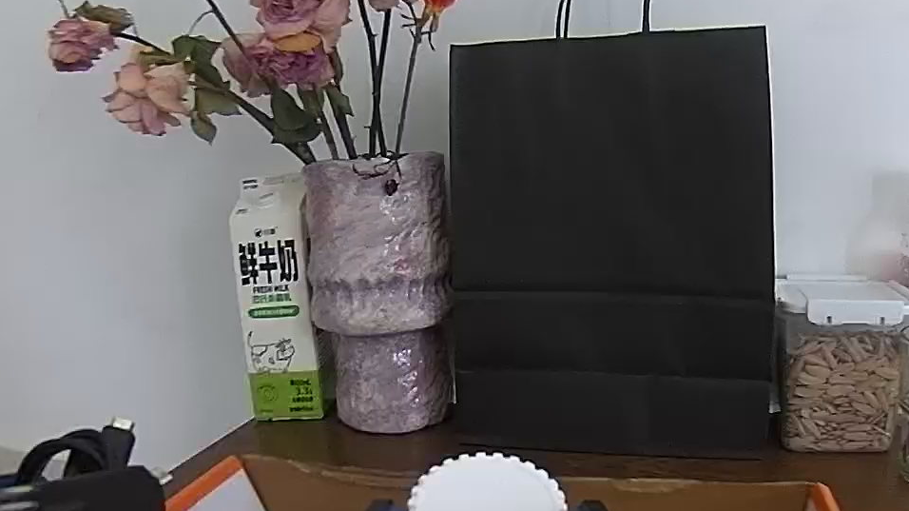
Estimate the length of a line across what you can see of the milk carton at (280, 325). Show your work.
Actual span ≈ 23.0 cm
Edge pixels: (263, 178), (291, 417)
Span in pixels = √((291 - 263)² + (417 - 178)²) = 241 px
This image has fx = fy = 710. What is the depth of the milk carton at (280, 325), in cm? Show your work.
Distance = focal length × actual span / span in pixels = 710 × 23.0 / 241 = 67.8 cm
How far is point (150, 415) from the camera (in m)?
0.853
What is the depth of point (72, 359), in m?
0.877
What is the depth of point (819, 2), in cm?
51.0
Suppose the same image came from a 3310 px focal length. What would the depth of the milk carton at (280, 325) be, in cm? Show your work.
Distance = focal length × actual span / span in pixels = 3310 × 23.0 / 241 = 315.9 cm
